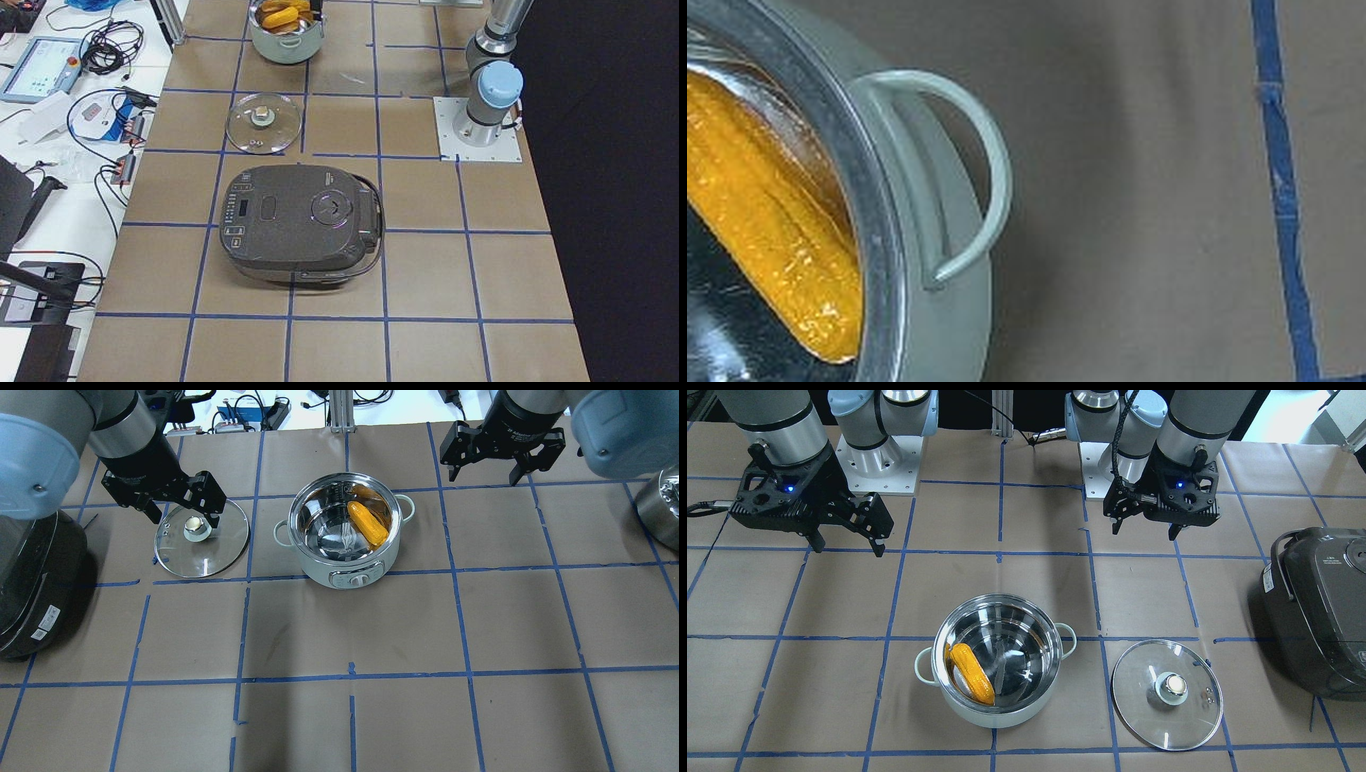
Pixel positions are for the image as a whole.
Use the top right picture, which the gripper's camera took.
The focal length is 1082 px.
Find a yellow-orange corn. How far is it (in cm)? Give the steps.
Location: (755, 206)
Edge pixels: (717, 241), (807, 170)
Size in the image = √((807 - 717)² + (241 - 170)²) = 115 px
Physical size ≈ 4.3 cm
Distance = focal length × physical size / size in the image = 1082 × 4.3 / 115 = 40.5 cm
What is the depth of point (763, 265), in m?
0.405
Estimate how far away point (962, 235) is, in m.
0.387
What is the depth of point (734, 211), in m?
0.405
